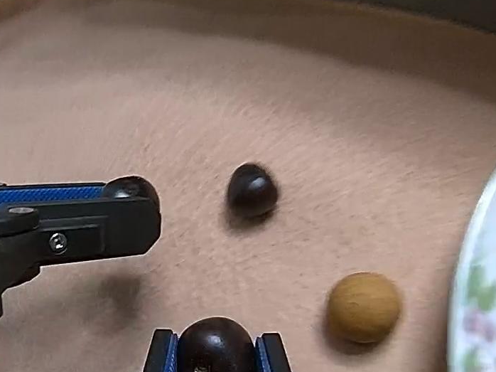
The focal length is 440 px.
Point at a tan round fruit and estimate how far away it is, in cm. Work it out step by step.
Pixel: (363, 310)
Edges: (364, 272), (364, 343)
Size in pixels = 343 - 272 = 71 px
Actual size ≈ 2.4 cm
Distance from the camera = focal length * actual size / size in pixels = 440 * 2.4 / 71 = 14.9 cm
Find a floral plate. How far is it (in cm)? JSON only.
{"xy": [486, 284], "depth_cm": 11.9}
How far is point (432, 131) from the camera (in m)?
0.170
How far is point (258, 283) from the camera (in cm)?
17.4
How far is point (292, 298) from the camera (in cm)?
16.6
